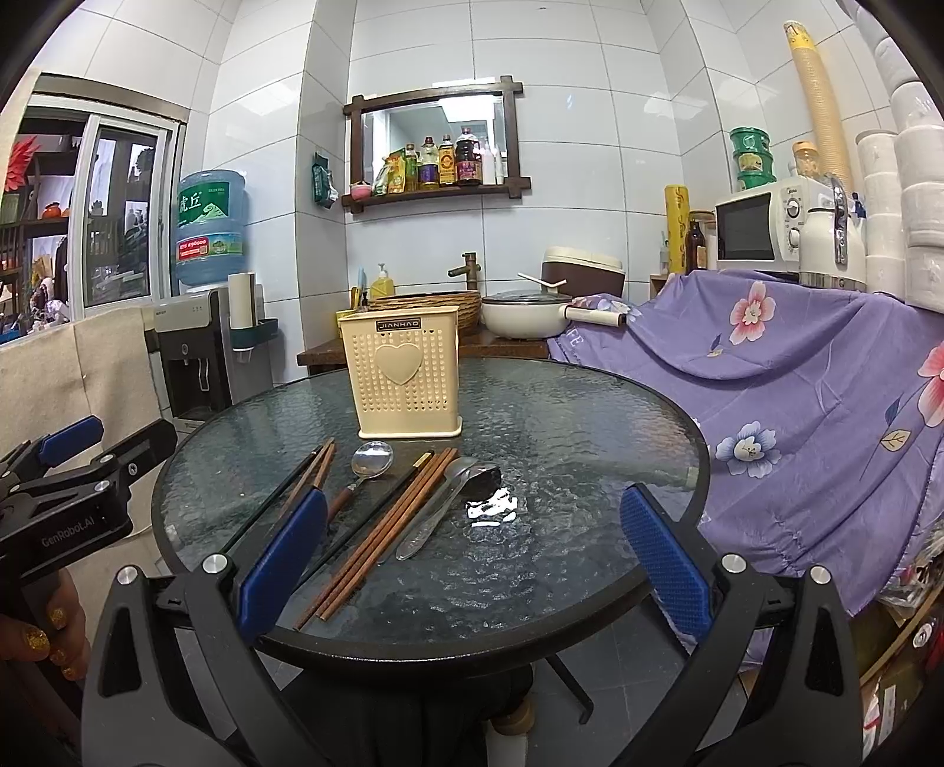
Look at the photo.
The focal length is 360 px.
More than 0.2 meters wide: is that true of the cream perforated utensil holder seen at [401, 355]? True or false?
False.
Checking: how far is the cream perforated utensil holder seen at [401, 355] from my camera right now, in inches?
~16.6 inches.
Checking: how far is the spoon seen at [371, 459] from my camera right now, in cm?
~36.4 centimeters.
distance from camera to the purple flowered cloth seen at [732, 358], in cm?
~66.5 centimeters.
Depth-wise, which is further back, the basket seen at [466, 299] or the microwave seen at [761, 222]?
The basket.
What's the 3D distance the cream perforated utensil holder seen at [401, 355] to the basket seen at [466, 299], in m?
~0.739 meters.
